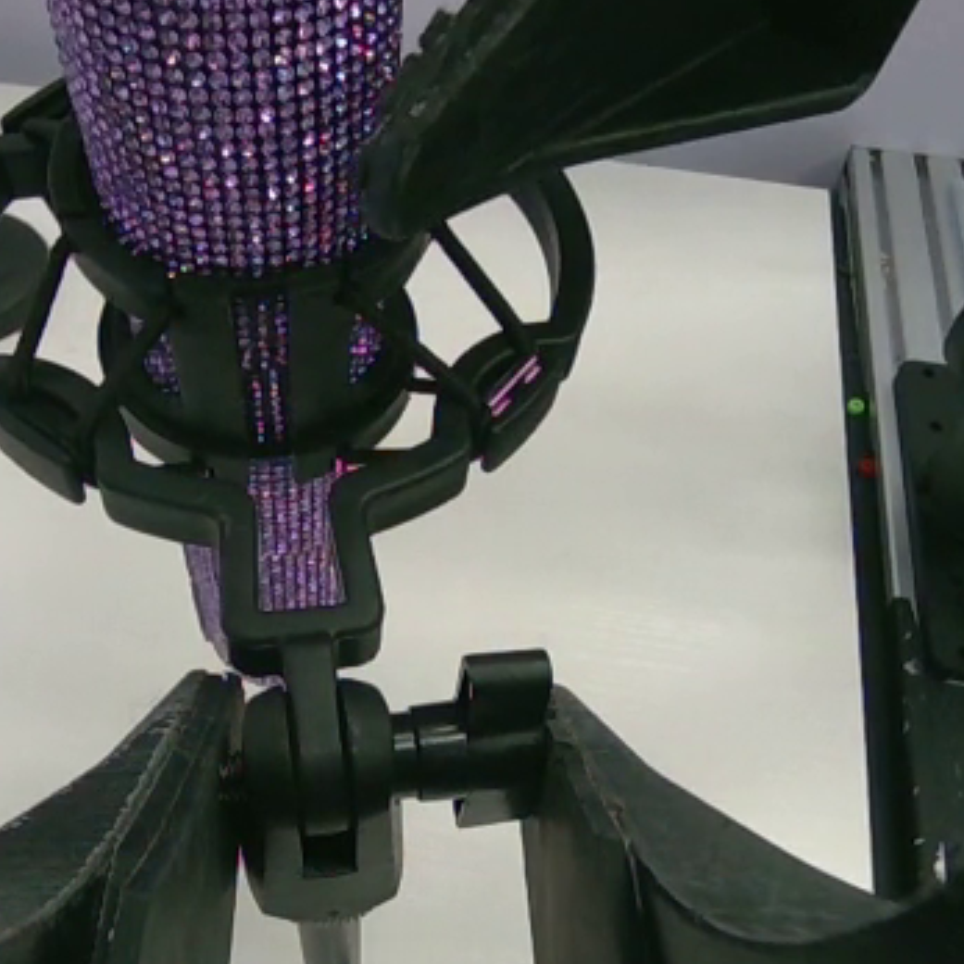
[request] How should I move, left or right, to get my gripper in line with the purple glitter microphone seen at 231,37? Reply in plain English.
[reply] Compared with the jaws, the purple glitter microphone seen at 231,37 is off to the left.
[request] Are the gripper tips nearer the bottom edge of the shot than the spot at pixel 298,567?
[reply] Yes.
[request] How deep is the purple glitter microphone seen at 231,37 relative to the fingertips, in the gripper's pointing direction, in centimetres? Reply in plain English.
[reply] In the gripper's forward direction, the gap from the tips to the purple glitter microphone seen at 231,37 measures 3 centimetres.
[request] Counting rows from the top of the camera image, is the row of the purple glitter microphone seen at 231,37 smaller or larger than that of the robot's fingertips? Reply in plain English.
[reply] The row number is smaller for the purple glitter microphone seen at 231,37.
